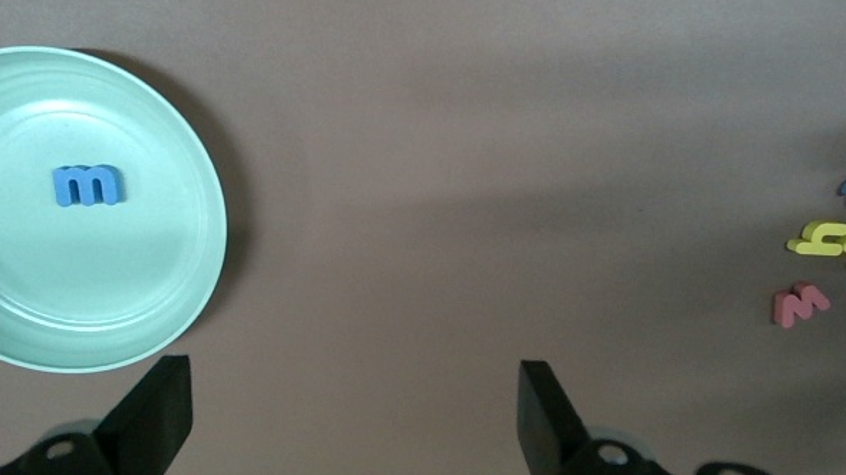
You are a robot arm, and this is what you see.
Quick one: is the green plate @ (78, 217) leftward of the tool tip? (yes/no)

Yes.

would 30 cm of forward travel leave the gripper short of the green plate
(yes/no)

No.

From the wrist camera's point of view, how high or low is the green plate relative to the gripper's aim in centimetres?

2.1 cm up.

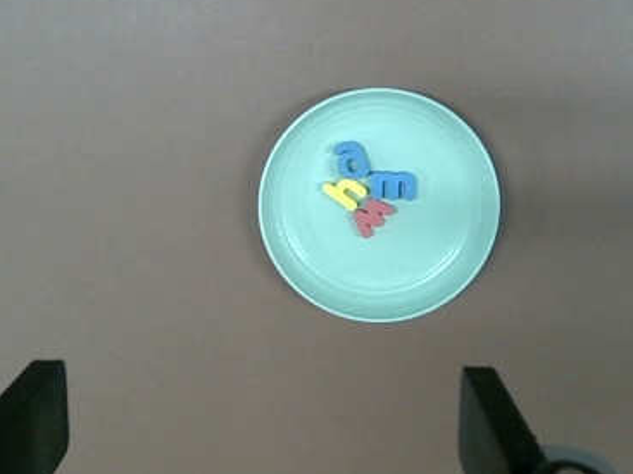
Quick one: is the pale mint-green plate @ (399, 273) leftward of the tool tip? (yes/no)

No.

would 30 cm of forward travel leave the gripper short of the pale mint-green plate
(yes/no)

Yes.

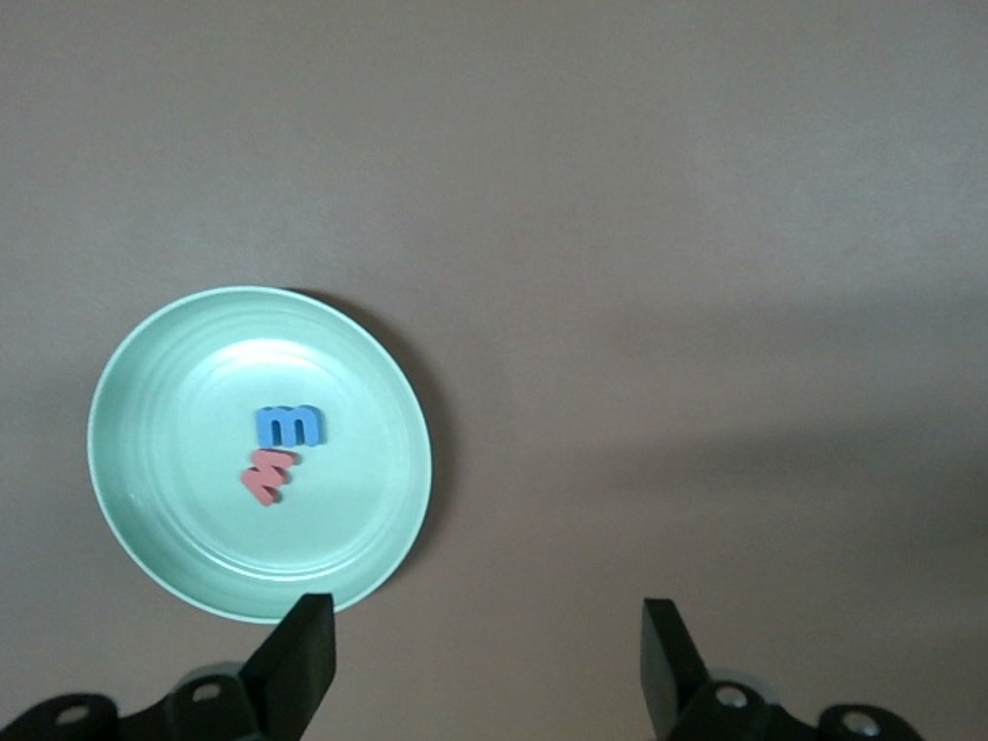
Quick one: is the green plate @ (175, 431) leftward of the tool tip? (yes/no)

Yes.

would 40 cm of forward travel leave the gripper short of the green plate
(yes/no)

No.

